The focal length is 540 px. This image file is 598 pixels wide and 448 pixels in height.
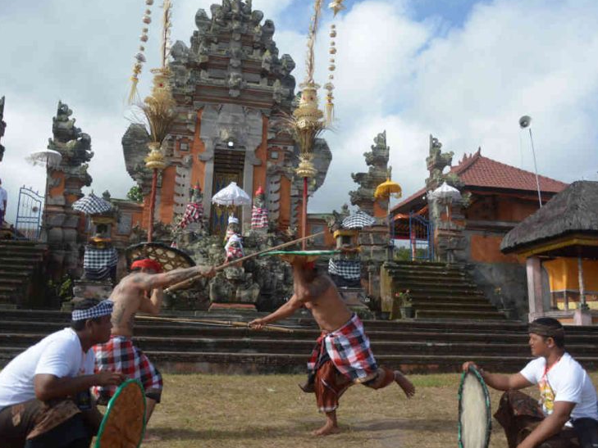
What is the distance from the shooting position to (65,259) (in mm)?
16133

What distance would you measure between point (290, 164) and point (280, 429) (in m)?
15.7

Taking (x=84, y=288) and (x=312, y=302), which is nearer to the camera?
(x=312, y=302)

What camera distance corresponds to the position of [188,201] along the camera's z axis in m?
18.9

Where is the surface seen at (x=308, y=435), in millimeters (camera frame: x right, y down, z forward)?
(89, 1923, 4887)

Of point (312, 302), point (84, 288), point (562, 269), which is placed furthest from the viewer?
point (562, 269)

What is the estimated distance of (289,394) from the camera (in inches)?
277

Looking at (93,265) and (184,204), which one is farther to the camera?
(184,204)

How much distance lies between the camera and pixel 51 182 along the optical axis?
56.0ft

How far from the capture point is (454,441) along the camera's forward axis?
187 inches

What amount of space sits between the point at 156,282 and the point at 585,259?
1498 cm

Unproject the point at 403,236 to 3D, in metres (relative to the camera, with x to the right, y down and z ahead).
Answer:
(5.30, 0.63, 27.48)

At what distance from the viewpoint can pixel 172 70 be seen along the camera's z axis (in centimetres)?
2044

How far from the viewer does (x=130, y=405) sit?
321 centimetres

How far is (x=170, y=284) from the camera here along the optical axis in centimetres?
510

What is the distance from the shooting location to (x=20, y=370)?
3084 millimetres

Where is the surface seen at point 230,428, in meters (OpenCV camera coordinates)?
(-0.65, 1.92, 5.03)

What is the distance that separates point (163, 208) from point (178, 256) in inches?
517

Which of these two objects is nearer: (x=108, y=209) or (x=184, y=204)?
(x=108, y=209)

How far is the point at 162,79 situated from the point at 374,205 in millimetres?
8284

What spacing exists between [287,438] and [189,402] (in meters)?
1.88

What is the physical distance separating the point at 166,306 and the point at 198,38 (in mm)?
11867

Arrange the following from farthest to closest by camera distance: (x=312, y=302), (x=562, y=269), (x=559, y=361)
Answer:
(x=562, y=269), (x=312, y=302), (x=559, y=361)
